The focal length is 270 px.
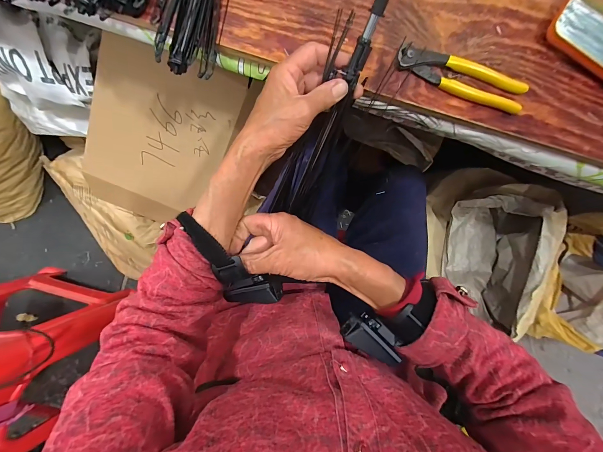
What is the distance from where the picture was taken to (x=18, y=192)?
88.6cm

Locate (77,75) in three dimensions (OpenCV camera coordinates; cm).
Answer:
(-42.7, -28.7, 51.3)

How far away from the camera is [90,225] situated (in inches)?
33.98

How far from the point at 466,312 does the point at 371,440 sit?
0.489ft

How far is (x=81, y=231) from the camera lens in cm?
98.8

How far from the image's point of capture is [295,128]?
0.273 m

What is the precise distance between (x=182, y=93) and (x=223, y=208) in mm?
375

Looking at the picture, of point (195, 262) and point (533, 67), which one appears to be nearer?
point (195, 262)

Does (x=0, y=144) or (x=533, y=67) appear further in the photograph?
(x=0, y=144)

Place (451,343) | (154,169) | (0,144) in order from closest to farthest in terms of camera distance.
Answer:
(451,343) → (154,169) → (0,144)

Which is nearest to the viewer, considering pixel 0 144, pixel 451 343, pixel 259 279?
pixel 451 343

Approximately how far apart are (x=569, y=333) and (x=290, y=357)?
0.630 metres

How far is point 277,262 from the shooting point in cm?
27.4

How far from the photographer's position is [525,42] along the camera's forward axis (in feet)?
1.124

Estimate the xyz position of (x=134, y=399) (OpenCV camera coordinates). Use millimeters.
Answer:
(-120, 125, 193)

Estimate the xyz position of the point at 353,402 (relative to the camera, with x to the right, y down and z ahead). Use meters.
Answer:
(0.042, 0.143, 0.217)

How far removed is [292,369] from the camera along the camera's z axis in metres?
0.275

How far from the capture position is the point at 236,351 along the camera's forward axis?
334 millimetres

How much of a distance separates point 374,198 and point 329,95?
313 millimetres

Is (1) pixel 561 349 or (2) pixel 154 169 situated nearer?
(2) pixel 154 169

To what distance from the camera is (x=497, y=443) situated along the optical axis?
0.744 feet

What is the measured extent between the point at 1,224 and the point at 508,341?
1.461m

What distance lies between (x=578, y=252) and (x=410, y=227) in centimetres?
60.8
